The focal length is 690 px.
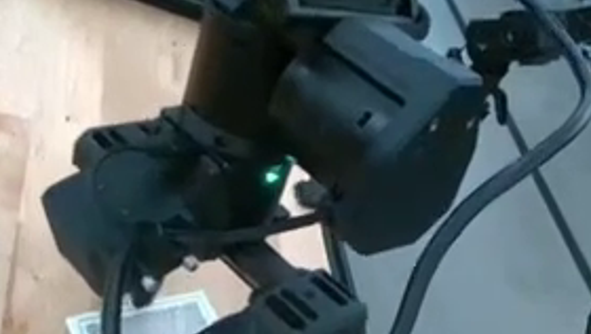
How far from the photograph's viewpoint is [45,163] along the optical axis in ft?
1.597

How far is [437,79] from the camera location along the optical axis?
22.9cm

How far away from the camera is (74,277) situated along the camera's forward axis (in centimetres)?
43.3

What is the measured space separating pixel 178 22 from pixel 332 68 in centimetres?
47.1

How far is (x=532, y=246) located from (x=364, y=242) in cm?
230.5

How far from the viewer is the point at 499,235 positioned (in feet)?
7.696

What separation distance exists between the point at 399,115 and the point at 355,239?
0.049 meters

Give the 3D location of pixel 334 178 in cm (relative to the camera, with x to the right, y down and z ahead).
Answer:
(1.4, 0.4, 24.2)

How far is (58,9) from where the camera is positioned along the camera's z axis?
0.614m

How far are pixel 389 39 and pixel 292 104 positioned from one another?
4.2 cm

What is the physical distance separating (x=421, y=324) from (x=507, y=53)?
47.42 inches

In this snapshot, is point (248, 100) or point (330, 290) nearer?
point (248, 100)

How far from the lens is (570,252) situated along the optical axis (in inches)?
97.53

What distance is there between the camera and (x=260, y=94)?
285mm

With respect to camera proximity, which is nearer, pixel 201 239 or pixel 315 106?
pixel 315 106

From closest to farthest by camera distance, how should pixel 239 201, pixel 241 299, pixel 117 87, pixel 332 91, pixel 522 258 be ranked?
pixel 332 91 → pixel 239 201 → pixel 241 299 → pixel 117 87 → pixel 522 258

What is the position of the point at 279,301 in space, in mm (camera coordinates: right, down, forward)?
(-7, 59, 299)

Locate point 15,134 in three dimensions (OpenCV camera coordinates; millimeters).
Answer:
(-192, -22, 493)

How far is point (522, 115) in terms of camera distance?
123.31 inches

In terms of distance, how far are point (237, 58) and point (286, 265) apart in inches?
4.19

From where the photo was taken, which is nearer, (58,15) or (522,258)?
(58,15)

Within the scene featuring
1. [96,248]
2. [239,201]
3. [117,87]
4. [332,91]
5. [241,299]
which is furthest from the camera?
[117,87]

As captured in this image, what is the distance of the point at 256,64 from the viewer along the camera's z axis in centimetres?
27.8
